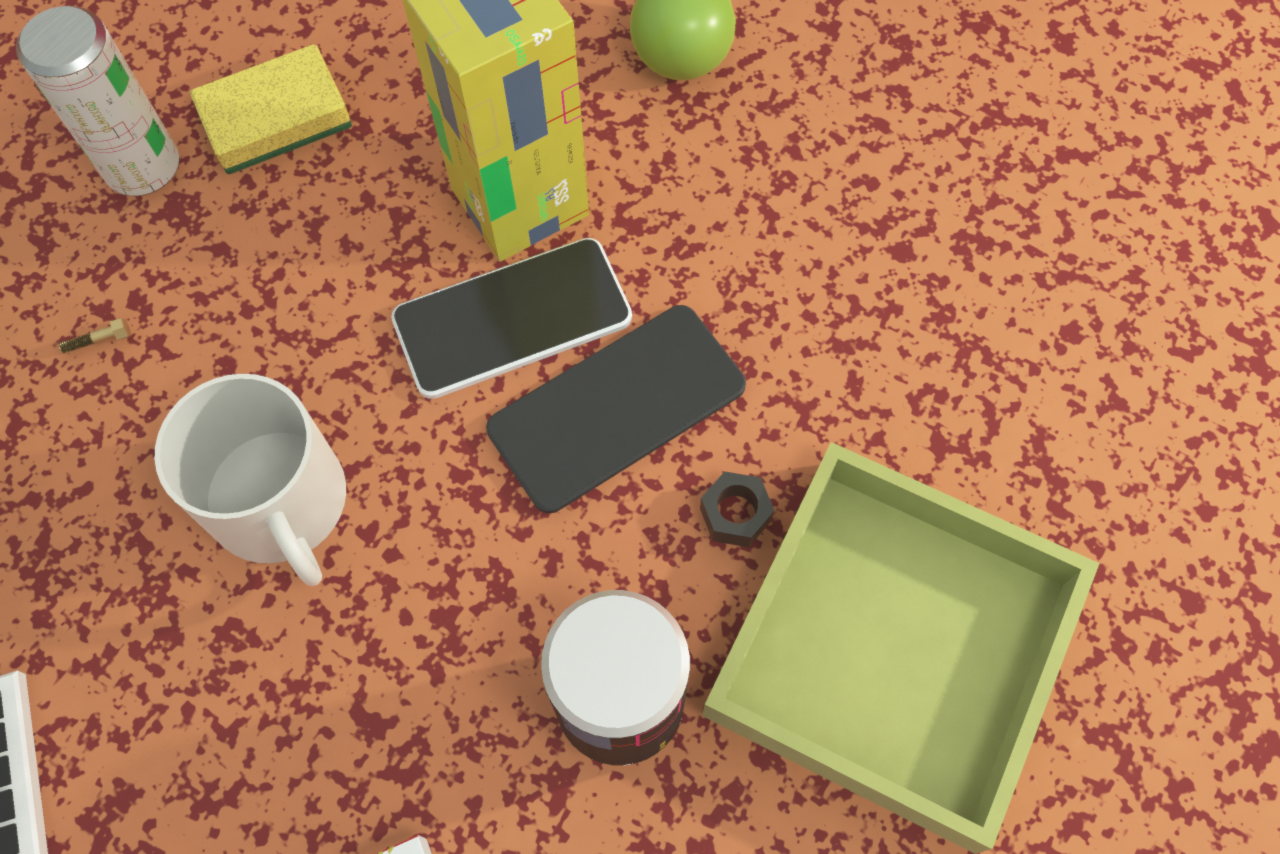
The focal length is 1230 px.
Operator: What's the distance from my viewpoint to the nut seen at (743, 490)?
A: 311.2 cm B: 634.7 cm C: 152.6 cm D: 74.8 cm
Robot: D
Operator: How far is the box seen at (505, 113) to the tray seen at (904, 647)?
A: 38.4 cm B: 70.5 cm
Robot: A
Operator: From where this photo was taken, how far away is the phone seen at (510, 317)?
A: 368.2 cm B: 171.7 cm C: 80.0 cm D: 789.9 cm
Robot: C
